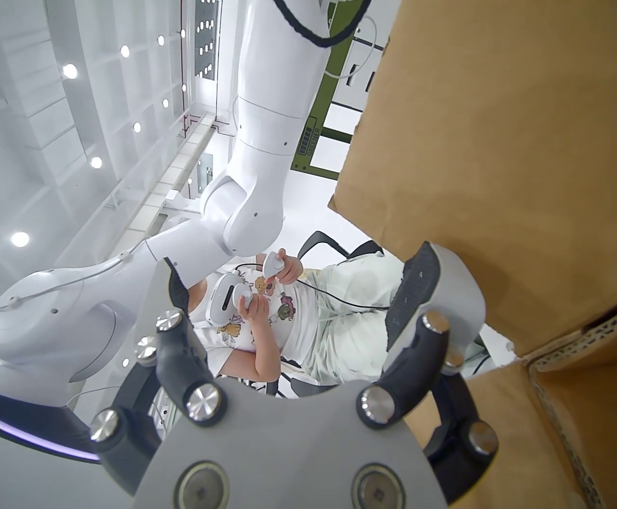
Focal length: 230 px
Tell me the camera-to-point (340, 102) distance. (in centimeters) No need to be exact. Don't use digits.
One hundred fifty-five centimetres
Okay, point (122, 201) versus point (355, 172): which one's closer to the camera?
Point (355, 172)
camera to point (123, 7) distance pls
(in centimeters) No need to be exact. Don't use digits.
Three hundred seventy-one centimetres
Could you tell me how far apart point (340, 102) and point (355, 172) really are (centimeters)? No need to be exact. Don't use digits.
One hundred seventy centimetres
